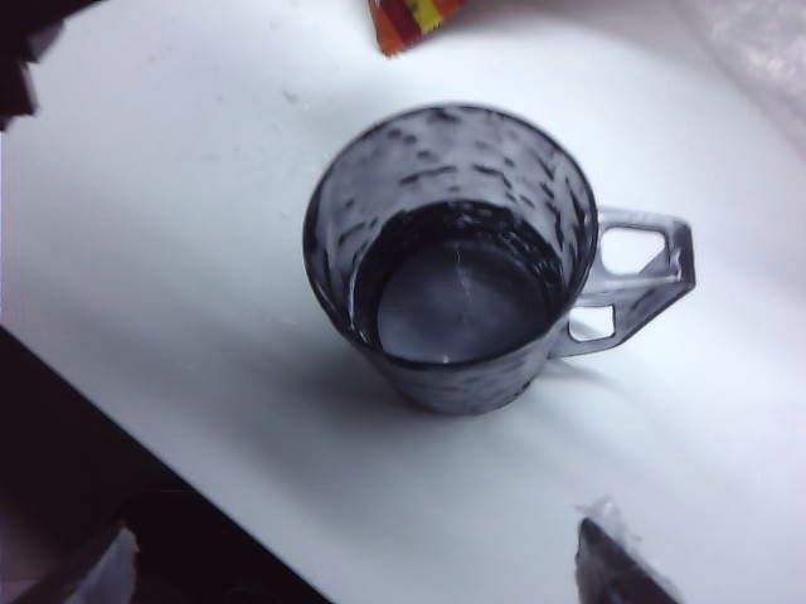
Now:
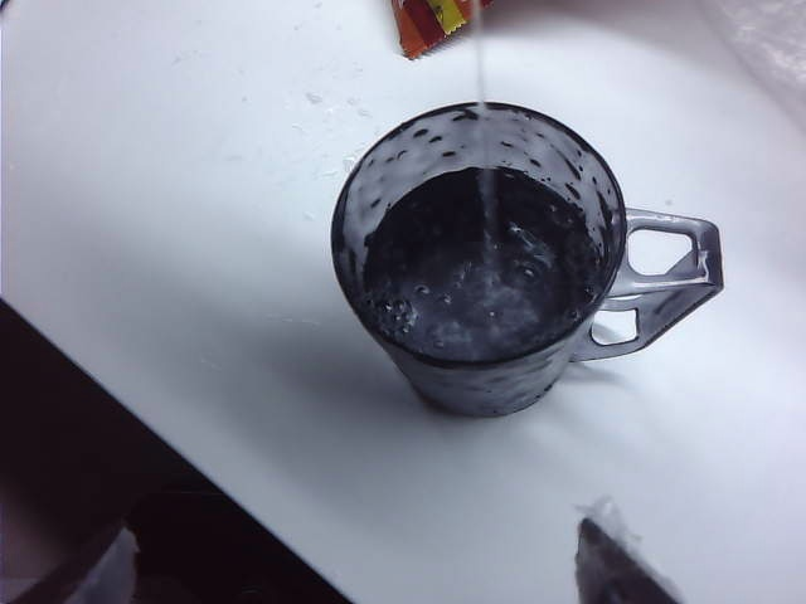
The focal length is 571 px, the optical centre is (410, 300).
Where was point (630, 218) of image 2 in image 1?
[603, 217]
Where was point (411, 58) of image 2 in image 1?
[388, 56]
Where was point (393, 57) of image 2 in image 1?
[371, 55]
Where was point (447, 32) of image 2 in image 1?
[424, 29]
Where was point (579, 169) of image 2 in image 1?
[552, 169]
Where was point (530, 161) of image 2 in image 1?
[505, 161]
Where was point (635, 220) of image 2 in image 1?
[608, 219]
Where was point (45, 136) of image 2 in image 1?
[18, 138]
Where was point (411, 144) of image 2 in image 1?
[385, 144]
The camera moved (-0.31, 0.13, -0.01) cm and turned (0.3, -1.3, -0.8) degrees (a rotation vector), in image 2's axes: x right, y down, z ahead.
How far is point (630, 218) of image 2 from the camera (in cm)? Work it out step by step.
Match in image 1: (603, 217)
Lens distortion: small
With the camera's turn undone = (603, 217) rotated by (-0.3, 1.3, 0.8) degrees = (619, 222)
Disparity in x = 619 - 630 = -11 px
Pixels from centre = 619 - 410 = 209 px
Depth = (focal length × move right - pixels from centre × move ahead) / disparity = (571 × (-0.31) - 209 × (-0.01)) / (-11) = (-177.01 - (-2.09)) / (-11) = -174.92 / (-11) = 15.9 cm
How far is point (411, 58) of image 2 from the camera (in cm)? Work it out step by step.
Match in image 1: (388, 56)
Lens distortion: small
With the camera's turn undone = (388, 56) rotated by (-0.3, 1.3, 0.8) degrees = (404, 59)
Disparity in x = 404 - 411 = -7 px, too small to triangulate
Depth ≈ 29.2 cm
